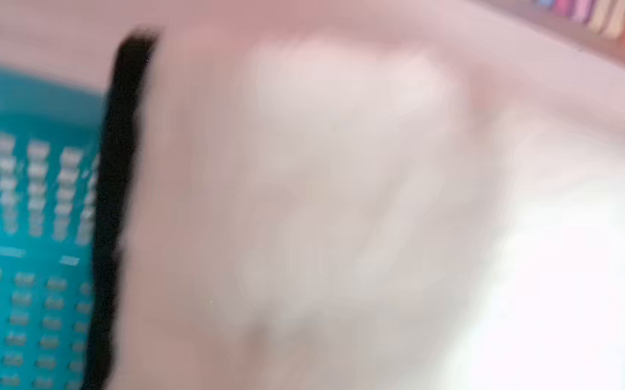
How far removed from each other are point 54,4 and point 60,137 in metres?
0.129

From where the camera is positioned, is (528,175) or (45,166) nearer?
(528,175)

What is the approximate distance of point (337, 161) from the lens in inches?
4.32

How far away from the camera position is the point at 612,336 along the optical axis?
0.117m

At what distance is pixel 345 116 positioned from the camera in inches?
4.34

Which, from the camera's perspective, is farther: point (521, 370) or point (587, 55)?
point (587, 55)

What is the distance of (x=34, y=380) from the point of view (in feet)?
0.651

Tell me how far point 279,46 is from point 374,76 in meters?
0.020

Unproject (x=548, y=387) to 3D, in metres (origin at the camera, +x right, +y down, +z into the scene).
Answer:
(0.048, 0.039, 0.113)

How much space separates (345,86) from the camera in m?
0.111

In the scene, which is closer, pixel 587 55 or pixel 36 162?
pixel 36 162

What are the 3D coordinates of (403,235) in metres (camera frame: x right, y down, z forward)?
(0.017, 0.009, 0.108)

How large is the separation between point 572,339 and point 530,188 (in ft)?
0.105

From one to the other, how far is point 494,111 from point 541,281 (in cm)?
3.3

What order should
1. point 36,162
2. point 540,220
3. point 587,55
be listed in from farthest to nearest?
point 587,55, point 36,162, point 540,220

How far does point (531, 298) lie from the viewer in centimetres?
10.9

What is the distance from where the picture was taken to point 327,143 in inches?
4.32

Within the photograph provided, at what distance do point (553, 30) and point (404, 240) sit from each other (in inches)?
15.54

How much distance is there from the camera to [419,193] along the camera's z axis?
109mm

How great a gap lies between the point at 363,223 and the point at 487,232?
0.075 ft

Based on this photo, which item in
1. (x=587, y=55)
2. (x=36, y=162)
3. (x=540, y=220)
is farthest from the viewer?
(x=587, y=55)

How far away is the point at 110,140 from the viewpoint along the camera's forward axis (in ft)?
0.368

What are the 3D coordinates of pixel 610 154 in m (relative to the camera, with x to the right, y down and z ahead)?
(0.055, -0.006, 0.116)
